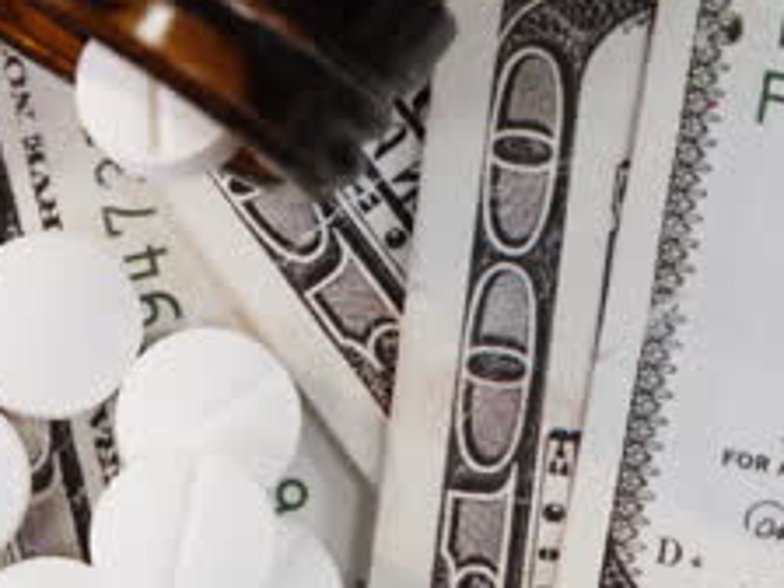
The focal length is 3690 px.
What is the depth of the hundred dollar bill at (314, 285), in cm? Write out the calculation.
Edge pixels: (423, 88), (372, 486)
True span ≈ 2.8 cm
Apparent span = √((423 − 372)² + (486 − 88)²) = 401 px
Distance = focal length × true span ÷ apparent span = 3690 × 2.8 ÷ 401 = 25.8 cm
